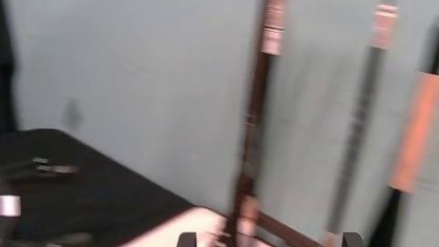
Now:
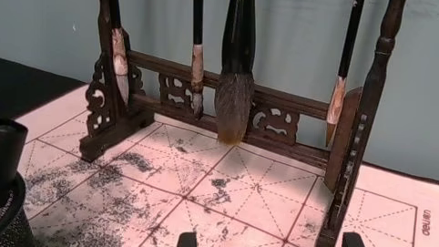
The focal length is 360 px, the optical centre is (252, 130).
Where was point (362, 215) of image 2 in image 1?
out of view
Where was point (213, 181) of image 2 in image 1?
out of view
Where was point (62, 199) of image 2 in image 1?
out of view
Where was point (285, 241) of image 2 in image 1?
out of view
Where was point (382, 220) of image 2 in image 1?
out of view
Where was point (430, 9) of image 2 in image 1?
out of view
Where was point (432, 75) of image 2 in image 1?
out of view
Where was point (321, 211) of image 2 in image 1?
out of view
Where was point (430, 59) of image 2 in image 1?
out of view
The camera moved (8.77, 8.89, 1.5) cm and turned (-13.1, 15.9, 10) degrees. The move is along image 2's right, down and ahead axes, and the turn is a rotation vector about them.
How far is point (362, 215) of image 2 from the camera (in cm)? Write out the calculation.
Same point in image 1: out of view, so can't triangulate
Estimated depth ≈ 33.0 cm
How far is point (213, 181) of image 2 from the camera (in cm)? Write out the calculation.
Same point in image 1: out of view, so can't triangulate
Estimated depth ≈ 35.3 cm
